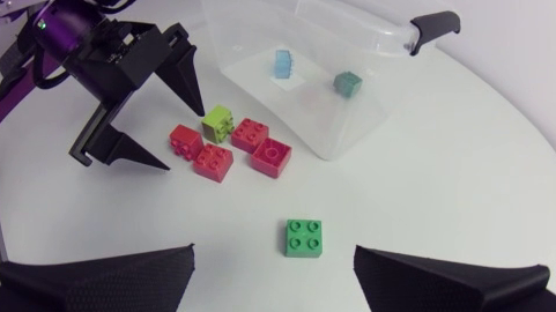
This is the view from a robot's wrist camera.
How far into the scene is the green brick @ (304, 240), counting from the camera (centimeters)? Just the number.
23.0
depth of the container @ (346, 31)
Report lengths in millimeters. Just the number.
138
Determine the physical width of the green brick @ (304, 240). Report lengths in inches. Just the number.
1.3
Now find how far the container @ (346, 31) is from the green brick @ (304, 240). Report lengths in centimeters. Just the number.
17.1
